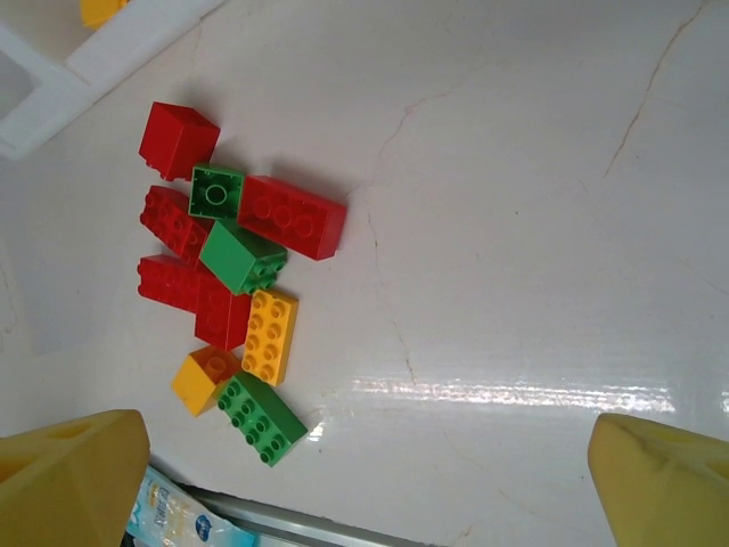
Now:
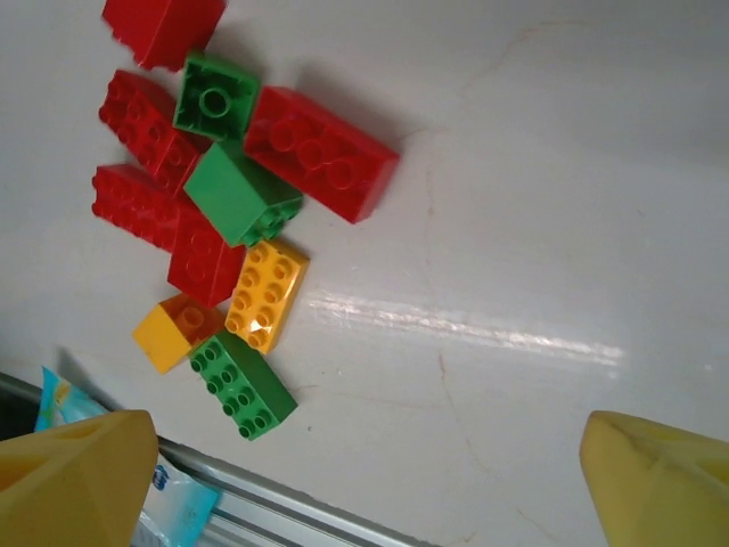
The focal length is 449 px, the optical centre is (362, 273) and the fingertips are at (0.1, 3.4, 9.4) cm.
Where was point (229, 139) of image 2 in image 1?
[228, 218]
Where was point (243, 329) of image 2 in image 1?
[255, 368]
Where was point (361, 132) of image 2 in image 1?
[317, 196]
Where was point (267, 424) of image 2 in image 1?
[281, 446]
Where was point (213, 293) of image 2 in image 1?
[228, 338]
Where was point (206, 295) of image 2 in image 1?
[223, 341]
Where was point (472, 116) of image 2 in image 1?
[389, 169]
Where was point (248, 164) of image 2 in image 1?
[242, 232]
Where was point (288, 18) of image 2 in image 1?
[260, 130]
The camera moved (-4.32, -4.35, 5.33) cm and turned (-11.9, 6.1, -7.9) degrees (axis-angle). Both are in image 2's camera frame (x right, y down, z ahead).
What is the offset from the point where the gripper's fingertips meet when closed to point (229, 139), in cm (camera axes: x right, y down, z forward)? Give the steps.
In image 1: (228, 218)
Lens distortion: small
Corrected for the turn = (228, 218) rotated by (11.9, -6.1, 7.9) degrees = (182, 92)
Parallax in x = 182 − 229 = -47 px
Pixels from centre = 182 − 362 = -180 px
Depth = (focal length × move right − pixels from centre × move ahead) / parallax = (449 × (-4.32) − (-180) × 5.33) / (-47) = (-1939.68 − (-959.4)) / (-47) = -980.28 / (-47) = 20.9 cm
Right of the camera = (x − centre x) × depth / focal length = (229 − 362) × 20.9 / 449 = -6.2 cm
Down from the camera = (y − centre y) × depth / focal length = (139 − 273) × 20.9 / 449 = -6.2 cm
Offset = (right, down, depth) − fingertips = (-6.2, -6.2, 20.9) − (0.1, 3.4, 9.4) = (-6.3, -9.6, 11.5) cm
Between the fingers? no
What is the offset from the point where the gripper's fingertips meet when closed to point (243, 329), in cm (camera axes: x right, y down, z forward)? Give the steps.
In image 1: (255, 368)
Lens distortion: small
Corrected for the turn = (255, 368) rotated by (11.9, -6.1, 7.9) degrees = (200, 256)
Parallax in y = 256 − 329 = -73 px
Pixels from centre = 256 − 273 = -17 px
Depth = (focal length × move down − pixels from centre × move ahead) / parallax = (449 × (-4.35) − (-17) × 5.33) / (-73) = (-1953.15 − (-90.61)) / (-73) = -1862.54 / (-73) = 25.5 cm
Right of the camera = (x − centre x) × depth / focal length = (243 − 362) × 25.5 / 449 = -6.8 cm
Down from the camera = (y − centre y) × depth / focal length = (329 − 273) × 25.5 / 449 = 3.2 cm
Offset = (right, down, depth) − fingertips = (-6.8, 3.2, 25.5) − (0.1, 3.4, 9.4) = (-6.9, -0.2, 16.1) cm
Between the fingers? no
